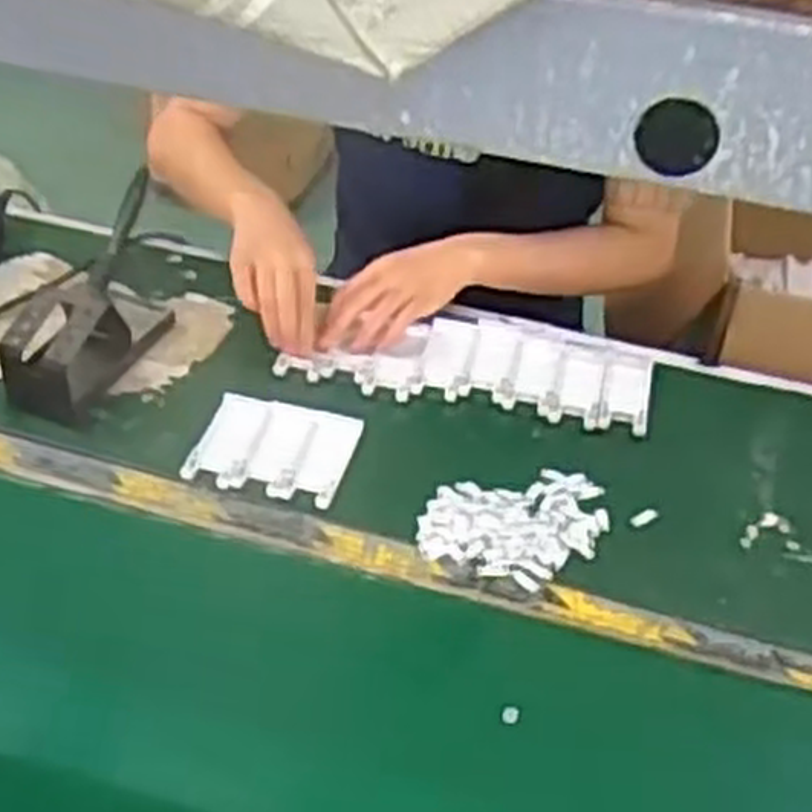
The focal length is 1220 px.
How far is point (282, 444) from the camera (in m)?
0.964
